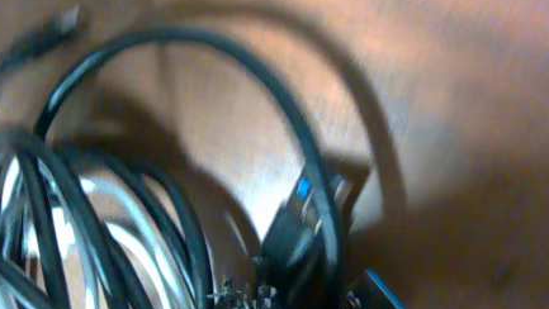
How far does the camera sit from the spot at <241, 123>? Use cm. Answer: 10.7 cm
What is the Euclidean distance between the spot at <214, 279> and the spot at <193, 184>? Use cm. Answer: 2.7 cm
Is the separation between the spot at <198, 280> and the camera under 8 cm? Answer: no
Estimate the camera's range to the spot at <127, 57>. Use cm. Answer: 12.2 cm
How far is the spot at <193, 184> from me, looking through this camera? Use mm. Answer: 113 mm
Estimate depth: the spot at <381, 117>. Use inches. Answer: 3.7 in
